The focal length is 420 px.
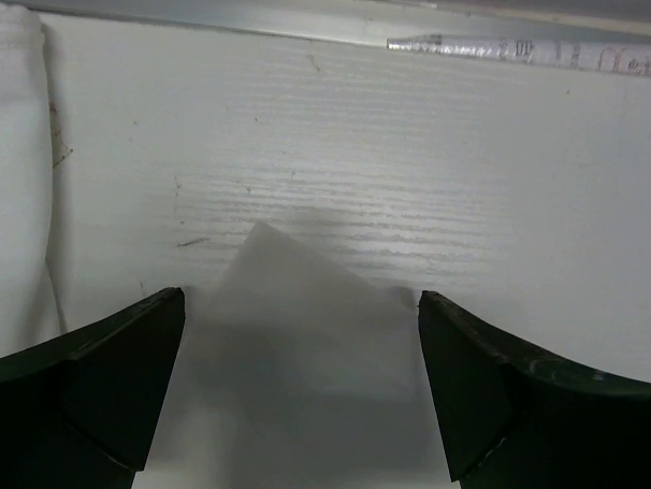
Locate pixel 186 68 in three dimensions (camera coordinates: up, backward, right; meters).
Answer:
(0.067, -0.159, -0.053)

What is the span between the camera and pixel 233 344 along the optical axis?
6.28 inches

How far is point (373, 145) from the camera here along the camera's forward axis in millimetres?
162

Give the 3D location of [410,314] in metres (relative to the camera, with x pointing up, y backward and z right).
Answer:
(-0.027, -0.163, 0.033)

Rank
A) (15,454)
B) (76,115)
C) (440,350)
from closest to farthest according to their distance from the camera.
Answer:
(15,454), (440,350), (76,115)

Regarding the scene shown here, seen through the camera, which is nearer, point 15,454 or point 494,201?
point 15,454

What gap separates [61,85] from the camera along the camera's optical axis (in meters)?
0.157

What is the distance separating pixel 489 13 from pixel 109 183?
0.163 meters

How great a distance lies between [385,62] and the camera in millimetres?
163

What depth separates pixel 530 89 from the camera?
16.5cm

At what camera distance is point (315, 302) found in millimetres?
161

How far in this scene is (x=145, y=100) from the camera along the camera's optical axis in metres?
0.159

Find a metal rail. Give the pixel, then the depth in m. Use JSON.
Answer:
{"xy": [302, 26], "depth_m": 0.164}

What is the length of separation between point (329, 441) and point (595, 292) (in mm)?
119

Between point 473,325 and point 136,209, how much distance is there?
0.125 meters

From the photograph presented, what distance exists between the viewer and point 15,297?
0.140 meters
